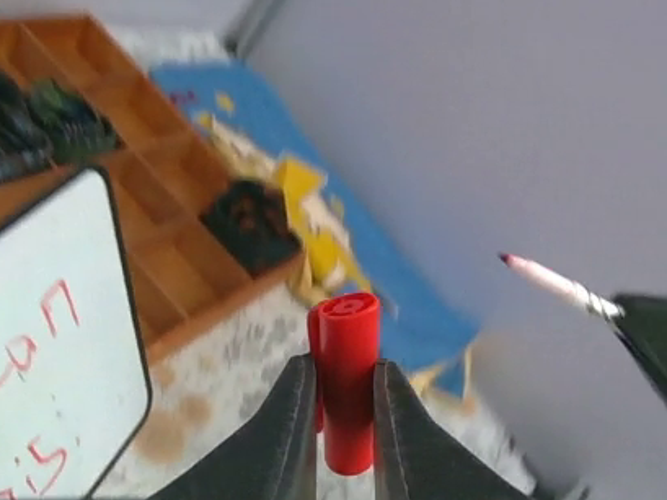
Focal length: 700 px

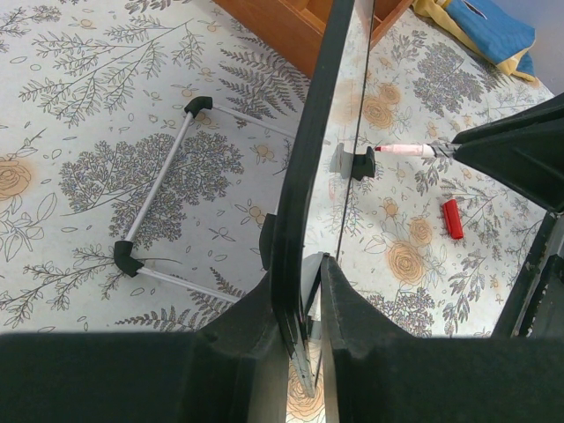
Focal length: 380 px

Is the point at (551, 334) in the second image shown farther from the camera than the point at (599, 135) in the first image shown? no
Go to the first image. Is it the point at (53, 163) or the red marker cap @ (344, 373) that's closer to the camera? the red marker cap @ (344, 373)
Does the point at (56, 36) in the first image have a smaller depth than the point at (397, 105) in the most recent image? no
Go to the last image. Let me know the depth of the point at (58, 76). 11.5 in
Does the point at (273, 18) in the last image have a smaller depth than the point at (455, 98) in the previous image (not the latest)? yes
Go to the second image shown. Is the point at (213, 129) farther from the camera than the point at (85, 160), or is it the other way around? the point at (213, 129)
